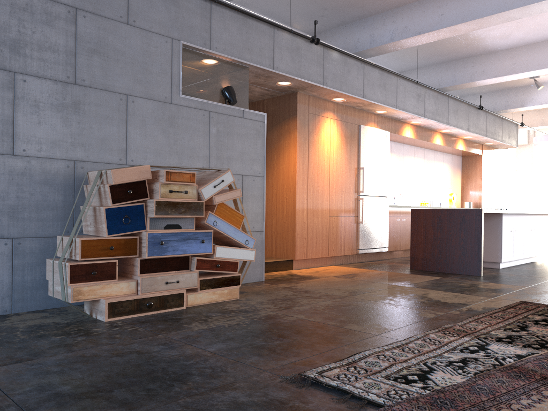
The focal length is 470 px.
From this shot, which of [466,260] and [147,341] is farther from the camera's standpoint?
[466,260]

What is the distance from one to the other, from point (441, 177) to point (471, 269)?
5.38m

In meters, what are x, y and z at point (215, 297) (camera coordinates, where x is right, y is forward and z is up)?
(-0.57, 4.58, -0.89)

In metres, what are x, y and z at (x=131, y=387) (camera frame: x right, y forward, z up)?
(-0.70, 2.36, -0.90)

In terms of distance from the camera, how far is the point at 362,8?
7.15m

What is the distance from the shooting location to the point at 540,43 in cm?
828

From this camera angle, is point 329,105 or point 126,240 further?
point 329,105

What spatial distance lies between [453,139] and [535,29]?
3.47m

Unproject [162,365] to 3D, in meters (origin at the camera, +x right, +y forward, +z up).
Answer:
(-0.63, 2.70, -0.91)

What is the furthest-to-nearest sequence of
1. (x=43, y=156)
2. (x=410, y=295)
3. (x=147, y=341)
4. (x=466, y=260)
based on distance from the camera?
(x=466, y=260)
(x=410, y=295)
(x=43, y=156)
(x=147, y=341)

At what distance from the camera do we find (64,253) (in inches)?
151

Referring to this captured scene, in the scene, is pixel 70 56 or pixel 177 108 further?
pixel 177 108

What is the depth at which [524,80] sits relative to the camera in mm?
10679

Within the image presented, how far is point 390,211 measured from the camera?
9.05 meters

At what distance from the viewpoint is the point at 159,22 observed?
5.04 metres

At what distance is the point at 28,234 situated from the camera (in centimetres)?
415

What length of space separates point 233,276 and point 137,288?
1016mm

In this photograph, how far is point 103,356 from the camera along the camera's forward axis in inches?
113

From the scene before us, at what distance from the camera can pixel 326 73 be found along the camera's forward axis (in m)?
6.94

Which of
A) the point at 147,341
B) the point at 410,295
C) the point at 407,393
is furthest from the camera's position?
the point at 410,295

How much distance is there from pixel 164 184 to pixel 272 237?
139 inches

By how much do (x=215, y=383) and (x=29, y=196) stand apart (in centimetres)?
269

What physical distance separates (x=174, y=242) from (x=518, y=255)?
6.39 m
